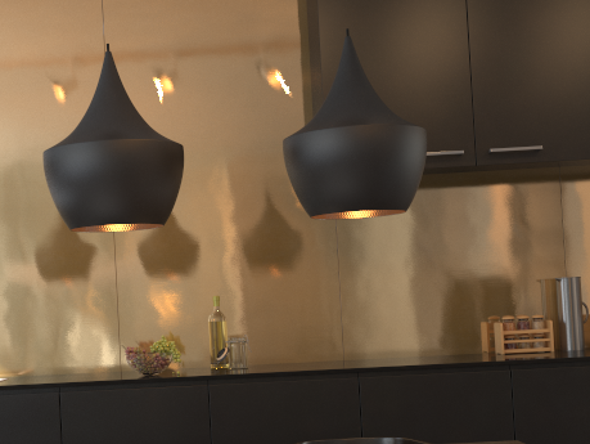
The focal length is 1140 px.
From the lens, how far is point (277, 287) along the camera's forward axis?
5.49 meters

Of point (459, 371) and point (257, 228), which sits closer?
point (459, 371)

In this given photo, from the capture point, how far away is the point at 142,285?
544cm

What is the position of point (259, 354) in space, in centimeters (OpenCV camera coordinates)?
(-17, 64, 546)

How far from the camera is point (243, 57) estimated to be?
5.57m

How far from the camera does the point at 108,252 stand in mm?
5444

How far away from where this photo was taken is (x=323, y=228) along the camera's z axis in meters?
5.53

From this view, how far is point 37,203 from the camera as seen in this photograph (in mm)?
5436

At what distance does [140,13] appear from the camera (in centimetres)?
555

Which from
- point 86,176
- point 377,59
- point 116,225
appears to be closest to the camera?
point 86,176

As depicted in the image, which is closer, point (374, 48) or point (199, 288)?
point (374, 48)

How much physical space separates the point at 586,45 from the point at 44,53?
250cm

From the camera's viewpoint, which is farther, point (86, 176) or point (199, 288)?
point (199, 288)

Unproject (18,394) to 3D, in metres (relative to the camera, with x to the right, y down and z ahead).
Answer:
(-1.16, 0.72, 4.67)

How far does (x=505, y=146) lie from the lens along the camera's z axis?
514cm

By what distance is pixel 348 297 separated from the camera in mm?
5513

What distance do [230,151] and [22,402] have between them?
162 centimetres

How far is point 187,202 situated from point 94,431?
130cm

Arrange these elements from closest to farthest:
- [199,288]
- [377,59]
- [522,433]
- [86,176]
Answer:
[86,176] < [522,433] < [377,59] < [199,288]

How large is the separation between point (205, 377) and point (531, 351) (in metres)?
1.64

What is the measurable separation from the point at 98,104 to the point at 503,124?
2405mm

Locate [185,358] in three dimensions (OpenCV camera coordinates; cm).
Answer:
(-52, 66, 543)

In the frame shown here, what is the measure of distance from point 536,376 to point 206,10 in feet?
7.59
